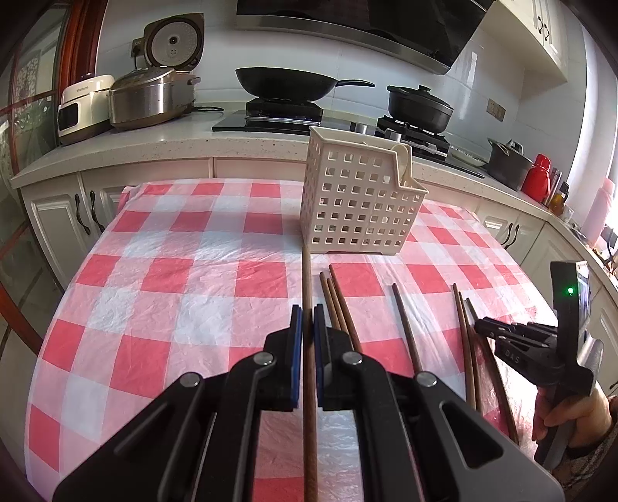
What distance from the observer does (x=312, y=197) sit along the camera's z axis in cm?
27.1

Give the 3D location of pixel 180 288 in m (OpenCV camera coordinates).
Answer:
(-0.141, 0.037, 0.234)

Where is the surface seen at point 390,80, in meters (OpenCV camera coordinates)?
(0.376, -0.790, 0.829)

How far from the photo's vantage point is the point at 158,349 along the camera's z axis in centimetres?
17.5

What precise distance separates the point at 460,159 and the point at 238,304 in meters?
1.021

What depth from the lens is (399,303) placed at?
0.262 meters

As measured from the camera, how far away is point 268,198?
1.388 ft

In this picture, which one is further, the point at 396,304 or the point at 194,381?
the point at 396,304

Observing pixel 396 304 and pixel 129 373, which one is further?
pixel 396 304

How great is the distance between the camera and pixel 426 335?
0.231 meters

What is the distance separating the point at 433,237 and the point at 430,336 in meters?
0.239

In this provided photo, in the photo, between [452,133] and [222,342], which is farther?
[452,133]

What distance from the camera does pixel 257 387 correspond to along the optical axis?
62mm

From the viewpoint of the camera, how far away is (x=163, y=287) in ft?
0.756

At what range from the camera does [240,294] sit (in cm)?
24.4

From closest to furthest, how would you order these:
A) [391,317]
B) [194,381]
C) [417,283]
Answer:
[194,381], [391,317], [417,283]

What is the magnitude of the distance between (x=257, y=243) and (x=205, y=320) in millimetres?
134

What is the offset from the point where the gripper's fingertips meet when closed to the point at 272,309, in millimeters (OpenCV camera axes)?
(-36, 21, 106)

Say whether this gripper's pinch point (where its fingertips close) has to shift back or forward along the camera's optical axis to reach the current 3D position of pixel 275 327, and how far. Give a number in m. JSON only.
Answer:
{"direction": "forward", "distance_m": 0.090}

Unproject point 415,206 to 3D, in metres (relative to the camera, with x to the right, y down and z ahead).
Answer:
(0.140, -0.063, 0.285)

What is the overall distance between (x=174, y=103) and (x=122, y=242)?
1.802 feet

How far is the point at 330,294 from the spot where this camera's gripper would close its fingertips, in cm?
13.2

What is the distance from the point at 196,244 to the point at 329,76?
933 millimetres

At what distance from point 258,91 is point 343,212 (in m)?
0.524

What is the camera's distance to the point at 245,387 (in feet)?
0.198

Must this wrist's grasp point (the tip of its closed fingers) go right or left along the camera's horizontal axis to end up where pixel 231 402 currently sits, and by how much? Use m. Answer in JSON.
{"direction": "left", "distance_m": 0.021}

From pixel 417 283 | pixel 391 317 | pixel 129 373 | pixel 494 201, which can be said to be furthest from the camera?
pixel 494 201
